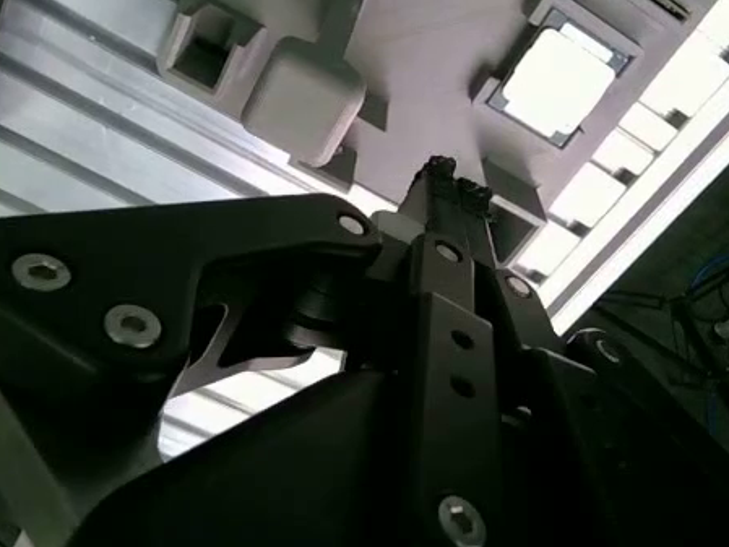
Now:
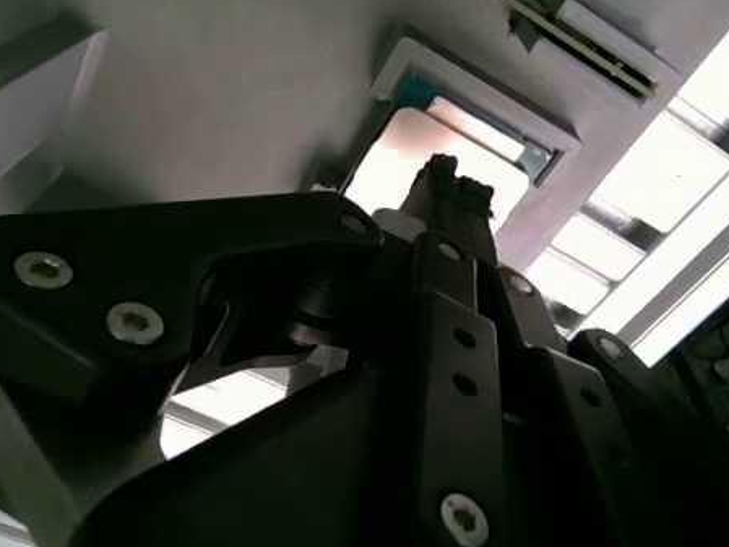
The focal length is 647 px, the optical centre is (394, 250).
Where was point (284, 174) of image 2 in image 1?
[465, 74]
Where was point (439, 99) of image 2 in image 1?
[567, 24]
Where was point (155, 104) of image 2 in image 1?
[394, 30]
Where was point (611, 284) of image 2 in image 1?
[655, 153]
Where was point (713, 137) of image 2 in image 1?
[721, 54]
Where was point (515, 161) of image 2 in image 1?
[607, 62]
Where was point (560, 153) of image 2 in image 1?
[633, 58]
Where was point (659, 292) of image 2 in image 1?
[686, 158]
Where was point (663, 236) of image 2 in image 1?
[689, 119]
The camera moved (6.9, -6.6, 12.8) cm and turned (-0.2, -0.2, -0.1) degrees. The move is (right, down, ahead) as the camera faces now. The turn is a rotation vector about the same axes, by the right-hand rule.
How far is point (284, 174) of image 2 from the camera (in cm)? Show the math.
Same point in image 1: (465, 74)
Lens distortion: small
Without the rotation = (465, 74) rotated by (0.2, 0.2, 0.1) degrees = (468, 72)
Disparity in x = 468 - 284 = 184 px
Pixels from centre = 468 - 394 = 74 px
Depth = (focal length * move right - pixels from centre * move ahead) / disparity = (647 * 6.9 - 74 * 12.8) / 184 = (4464.3 - 947.2) / 184 = 3517.1 / 184 = 19.1 cm
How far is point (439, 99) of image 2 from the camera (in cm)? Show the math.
Same point in image 1: (567, 24)
Lens distortion: small
Without the rotation = (567, 24) rotated by (0.2, 0.2, 0.1) degrees = (570, 22)
Disparity in x = 570 - 439 = 131 px
Pixels from centre = 570 - 394 = 176 px
Depth = (focal length * move right - pixels from centre * move ahead) / disparity = (647 * 6.9 - 176 * 12.8) / 131 = (4464.3 - 2252.8) / 131 = 2211.5 / 131 = 16.9 cm
